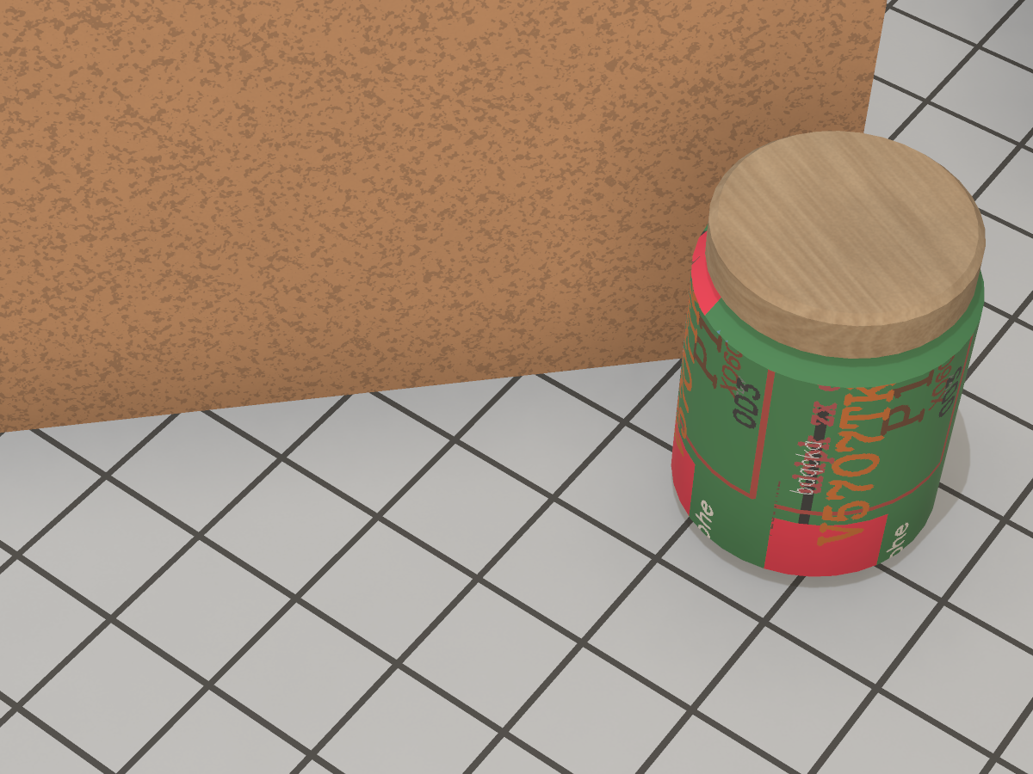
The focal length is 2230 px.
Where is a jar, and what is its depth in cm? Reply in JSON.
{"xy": [825, 351], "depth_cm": 51.0}
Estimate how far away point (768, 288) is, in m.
0.507
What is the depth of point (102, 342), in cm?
58.5
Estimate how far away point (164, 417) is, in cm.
61.0
